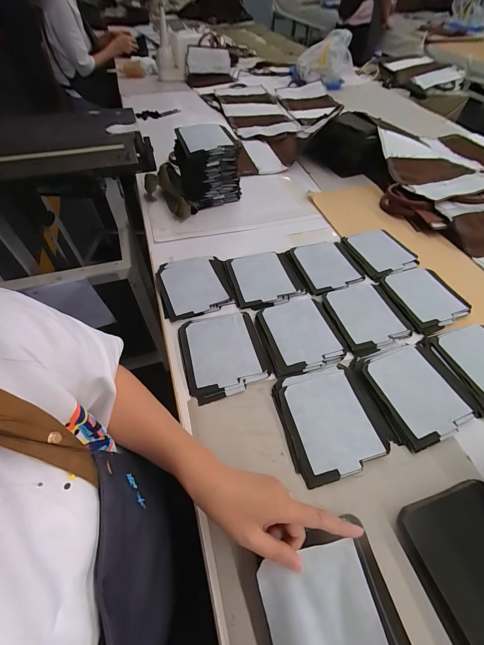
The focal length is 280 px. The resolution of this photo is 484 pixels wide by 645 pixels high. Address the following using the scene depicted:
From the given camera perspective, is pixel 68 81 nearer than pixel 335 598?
No

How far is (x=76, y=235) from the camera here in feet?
5.098

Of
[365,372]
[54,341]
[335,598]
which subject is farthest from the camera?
[365,372]

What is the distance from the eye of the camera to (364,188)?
80.7cm

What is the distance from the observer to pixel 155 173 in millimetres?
710

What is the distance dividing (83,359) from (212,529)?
254mm

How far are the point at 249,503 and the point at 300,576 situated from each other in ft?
0.279

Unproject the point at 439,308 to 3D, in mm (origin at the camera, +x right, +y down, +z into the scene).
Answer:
(382, -28, 542)

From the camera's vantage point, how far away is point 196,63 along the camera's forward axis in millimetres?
1183

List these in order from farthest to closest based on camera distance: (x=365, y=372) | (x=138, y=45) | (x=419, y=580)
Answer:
(x=138, y=45) → (x=365, y=372) → (x=419, y=580)

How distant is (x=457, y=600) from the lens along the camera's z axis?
298 millimetres

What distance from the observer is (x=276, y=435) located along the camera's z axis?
40.7 centimetres

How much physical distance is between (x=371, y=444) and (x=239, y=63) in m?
1.794

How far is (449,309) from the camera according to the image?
0.539 meters

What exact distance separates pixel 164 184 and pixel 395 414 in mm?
724

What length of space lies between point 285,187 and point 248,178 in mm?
114

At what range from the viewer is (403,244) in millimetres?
654

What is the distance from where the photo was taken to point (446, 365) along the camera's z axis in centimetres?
47.2

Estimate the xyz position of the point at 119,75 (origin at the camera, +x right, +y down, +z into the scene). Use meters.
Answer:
(-0.557, -1.121, 1.271)

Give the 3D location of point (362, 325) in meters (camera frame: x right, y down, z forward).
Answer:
(0.222, 0.005, 0.514)

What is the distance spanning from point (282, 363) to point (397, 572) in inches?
11.20

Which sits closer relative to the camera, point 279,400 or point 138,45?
point 279,400
